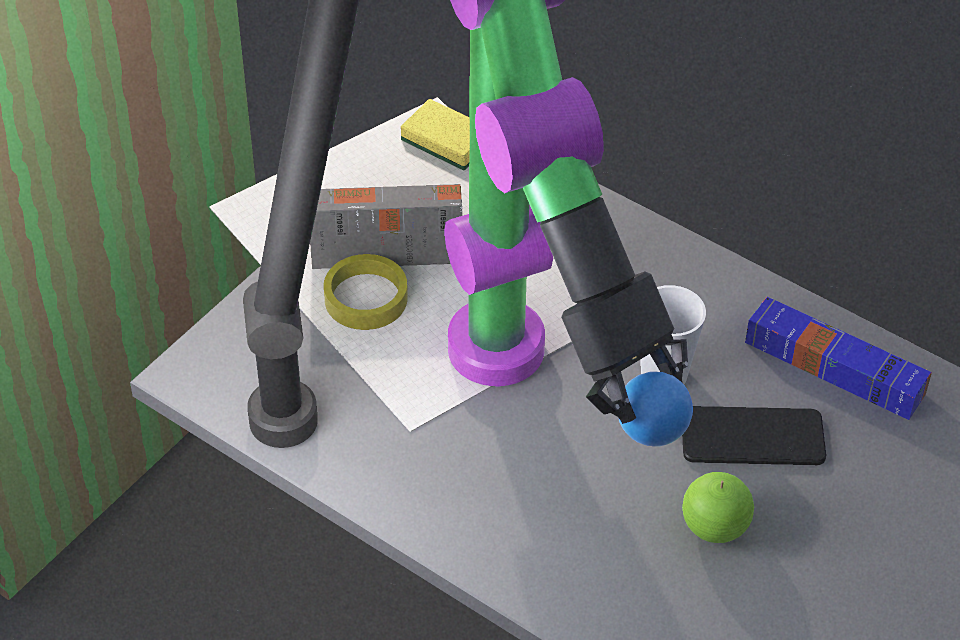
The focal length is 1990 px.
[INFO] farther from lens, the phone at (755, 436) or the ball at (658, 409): the phone
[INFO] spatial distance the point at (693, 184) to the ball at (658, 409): 1.70 m
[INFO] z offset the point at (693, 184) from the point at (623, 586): 1.41 m
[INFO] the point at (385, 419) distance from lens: 2.12 m
